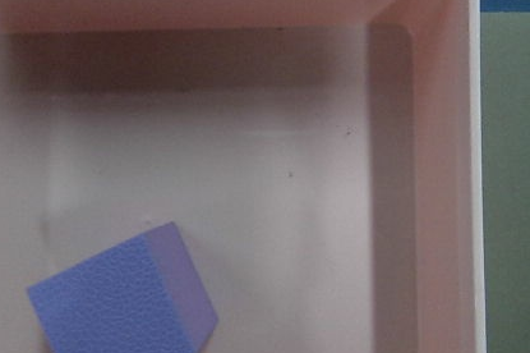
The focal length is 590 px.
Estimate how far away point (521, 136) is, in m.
0.333
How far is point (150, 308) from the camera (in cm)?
27.7
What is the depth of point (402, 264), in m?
0.330
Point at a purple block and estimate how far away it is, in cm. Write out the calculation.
Position in the image: (129, 313)
Endpoints: (52, 349), (199, 280)
Size in pixels = sqrt((199 - 52)**2 + (349 - 280)**2) = 162 px
True size ~ 7.9 cm
Depth = focal length * true size / size in pixels = 590 * 7.9 / 162 = 28.8 cm
